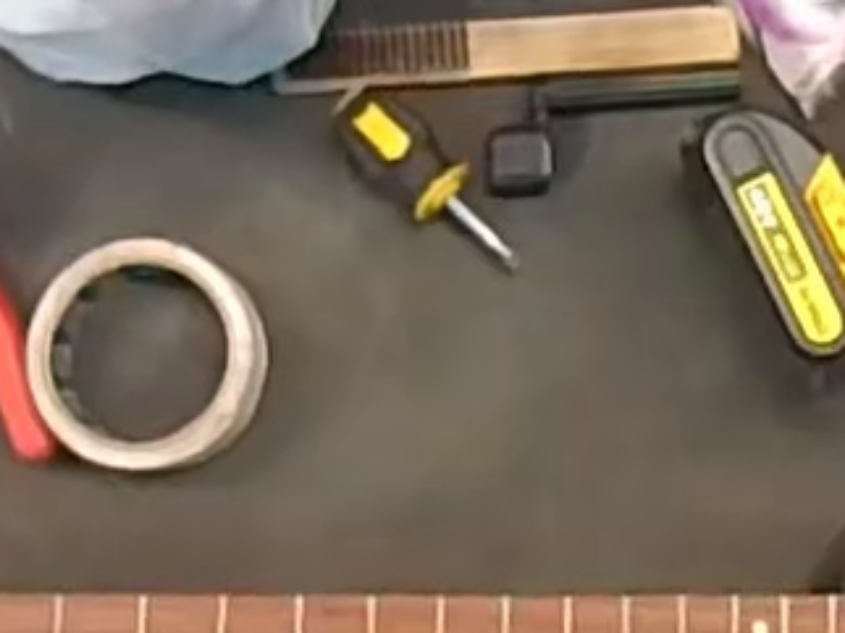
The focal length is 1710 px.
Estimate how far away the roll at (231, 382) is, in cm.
71.2
